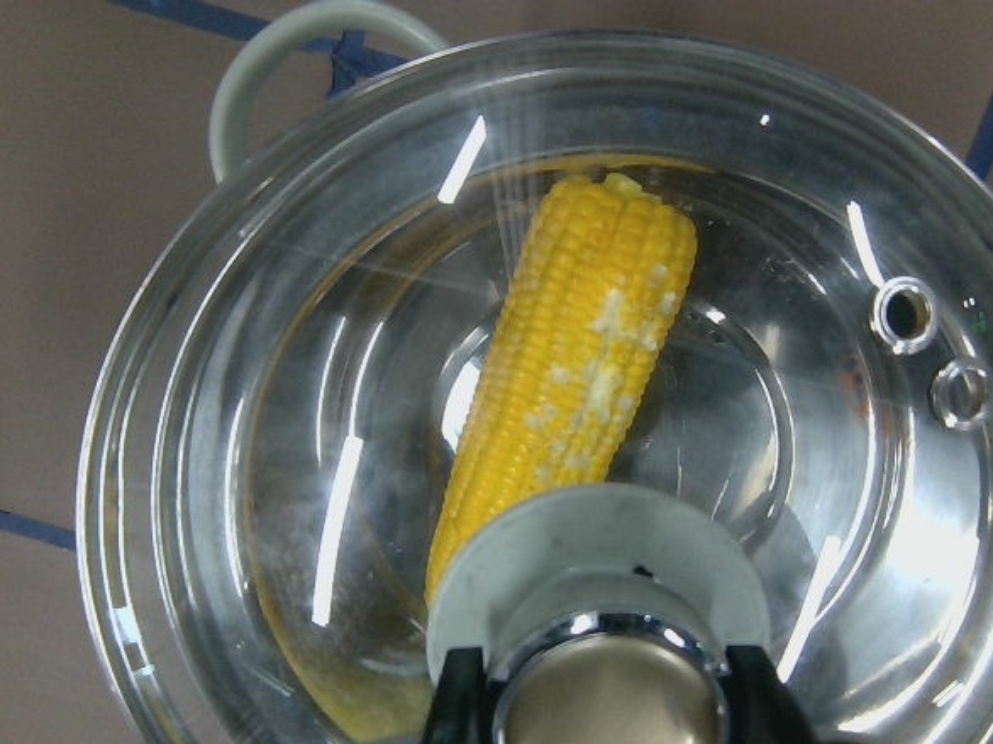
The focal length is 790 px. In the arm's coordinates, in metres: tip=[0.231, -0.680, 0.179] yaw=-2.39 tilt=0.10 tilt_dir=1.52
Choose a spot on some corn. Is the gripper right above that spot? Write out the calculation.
Corn: pixel (600, 278)
Going straight down, the gripper lands at: (603, 690)
Offset right in the image ≈ -0.001 m
Offset up in the image ≈ 0.081 m
Image right, in the arm's axes = (cos(yaw), sin(yaw)) = (cos(-2.39), sin(-2.39)) = (-0.731, -0.683)
Image up, in the arm's axes = (-sin(yaw), cos(yaw)) = (0.683, -0.731)
Move = offset right × image right + offset up × image up = -0.001 × (-0.731, -0.683) + 0.081 × (0.683, -0.731) = (0.056, -0.059) m
Goal = tip + move = (0.231, -0.680) + (0.056, -0.059) = (0.287, -0.739) m
Distance to move = √(0.056² + (-0.059)²) = 0.081 m
Lined up (within 0.02 m)? 0.081 ≥ 0.02, so no
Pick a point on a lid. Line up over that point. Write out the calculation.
Lid: pixel (865, 397)
Going straight down, the gripper lands at: (603, 690)
Offset right in the image ≈ 0.085 m
Offset up in the image ≈ 0.041 m
Image right, in the arm's axes = (cos(yaw), sin(yaw)) = (cos(-2.39), sin(-2.39)) = (-0.731, -0.683)
Image up, in the arm's axes = (-sin(yaw), cos(yaw)) = (0.683, -0.731)
Move = offset right × image right + offset up × image up = 0.085 × (-0.731, -0.683) + 0.041 × (0.683, -0.731) = (-0.034, -0.088) m
Goal = tip + move = (0.231, -0.680) + (-0.034, -0.088) = (0.197, -0.768) m
Distance to move = √((-0.034)² + (-0.088)²) = 0.094 m
Lined up to begin with (within 0.02 m)? 0.094 ≥ 0.02, so no
